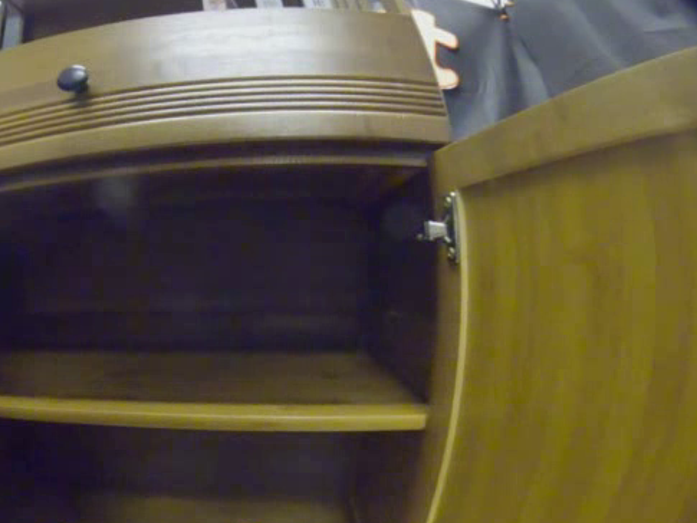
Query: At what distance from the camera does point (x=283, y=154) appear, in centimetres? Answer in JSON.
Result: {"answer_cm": 35.0}
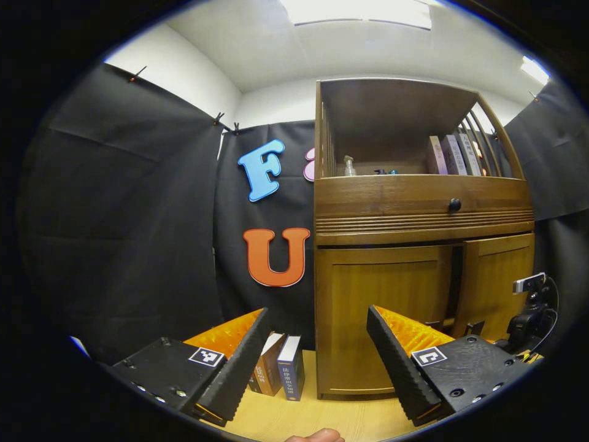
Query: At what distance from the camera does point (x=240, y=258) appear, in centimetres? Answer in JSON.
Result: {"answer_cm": 88.4}
